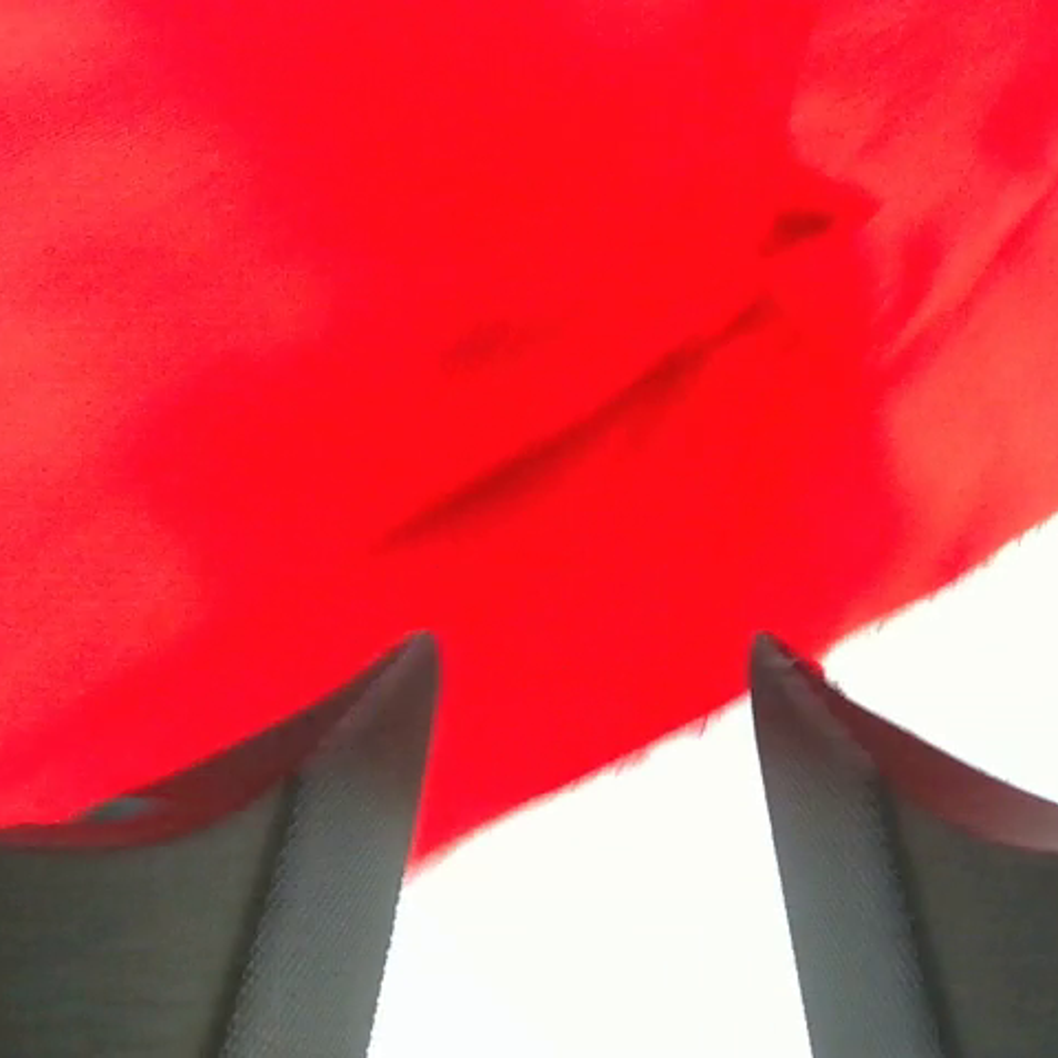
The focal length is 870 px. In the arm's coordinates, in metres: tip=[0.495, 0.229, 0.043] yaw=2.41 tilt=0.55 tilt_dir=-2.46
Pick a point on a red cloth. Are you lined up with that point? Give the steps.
Red cloth: pixel (585, 340)
Spot straight below the gripper: (580, 598)
Gap right in the image ≈ 0.001 m
Gap up in the image ≈ 0.050 m
Image right, in the arm's axes = (cos(yaw), sin(yaw)) = (cos(2.41), sin(2.41)) = (-0.744, 0.668)
Image up, in the arm's axes = (-sin(yaw), cos(yaw)) = (-0.668, -0.744)
Move = gap right × image right + gap up × image up = 0.001 × (-0.744, 0.668) + 0.050 × (-0.668, -0.744) = (-0.034, -0.037) m
Goal = tip + move = (0.495, 0.229) + (-0.034, -0.037) = (0.461, 0.192) m
Distance to move = √((-0.034)² + (-0.037)²) = 0.050 m
Lined up (within 0.02 m)? 0.050 ≥ 0.02, so no
